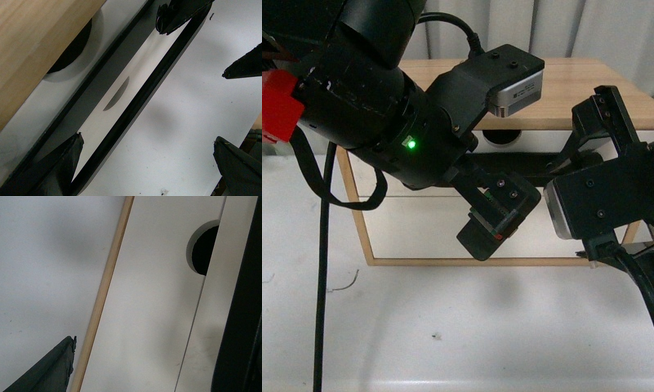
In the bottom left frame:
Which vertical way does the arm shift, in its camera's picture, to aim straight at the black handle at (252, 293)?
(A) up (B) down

(A)

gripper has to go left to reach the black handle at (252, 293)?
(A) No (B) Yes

(A)

